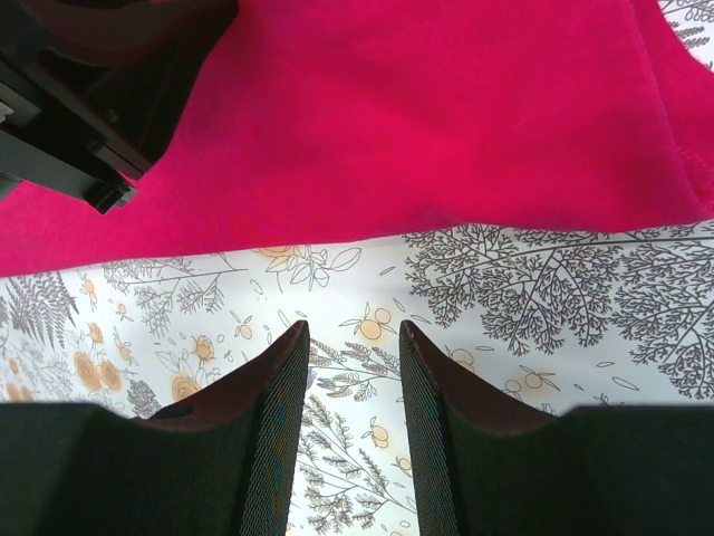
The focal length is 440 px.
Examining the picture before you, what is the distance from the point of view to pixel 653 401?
158 mm

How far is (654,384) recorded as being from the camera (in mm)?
156

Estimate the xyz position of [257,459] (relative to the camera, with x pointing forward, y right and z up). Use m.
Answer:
(0.073, -0.017, -0.031)

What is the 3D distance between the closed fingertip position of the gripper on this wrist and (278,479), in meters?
0.064

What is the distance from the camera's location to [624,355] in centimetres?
15.8

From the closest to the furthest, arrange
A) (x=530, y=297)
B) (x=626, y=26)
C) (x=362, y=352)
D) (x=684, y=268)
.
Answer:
(x=626, y=26) → (x=684, y=268) → (x=530, y=297) → (x=362, y=352)

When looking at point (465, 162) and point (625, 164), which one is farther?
point (465, 162)

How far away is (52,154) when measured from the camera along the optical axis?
130mm

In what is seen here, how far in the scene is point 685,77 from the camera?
12.4 cm

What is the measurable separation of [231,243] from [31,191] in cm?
22.8

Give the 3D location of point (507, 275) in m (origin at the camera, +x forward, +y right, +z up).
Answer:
(0.173, 0.059, -0.001)

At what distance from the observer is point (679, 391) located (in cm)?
15.2

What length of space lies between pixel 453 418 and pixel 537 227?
106mm

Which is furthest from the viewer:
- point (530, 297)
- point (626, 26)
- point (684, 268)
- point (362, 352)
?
point (362, 352)

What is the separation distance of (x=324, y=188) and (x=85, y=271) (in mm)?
253

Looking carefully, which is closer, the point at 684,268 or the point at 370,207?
the point at 684,268

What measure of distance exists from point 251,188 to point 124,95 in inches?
2.91

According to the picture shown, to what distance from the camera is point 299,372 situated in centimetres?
12.1

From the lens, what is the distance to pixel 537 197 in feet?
0.486

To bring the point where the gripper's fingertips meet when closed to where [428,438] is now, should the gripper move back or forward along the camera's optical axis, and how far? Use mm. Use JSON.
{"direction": "back", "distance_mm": 64}

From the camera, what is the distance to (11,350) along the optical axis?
48.4 centimetres

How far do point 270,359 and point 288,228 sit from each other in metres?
0.122

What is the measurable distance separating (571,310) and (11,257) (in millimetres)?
477

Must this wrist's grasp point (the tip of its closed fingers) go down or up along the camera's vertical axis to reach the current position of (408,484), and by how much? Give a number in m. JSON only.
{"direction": "down", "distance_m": 0.093}

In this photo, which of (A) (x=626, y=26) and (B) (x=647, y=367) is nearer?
(A) (x=626, y=26)

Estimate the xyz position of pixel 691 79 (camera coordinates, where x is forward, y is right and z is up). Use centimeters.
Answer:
(12.3, 9.5, 5.5)

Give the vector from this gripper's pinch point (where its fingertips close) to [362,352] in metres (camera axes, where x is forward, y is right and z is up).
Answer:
(0.073, 0.004, -0.021)
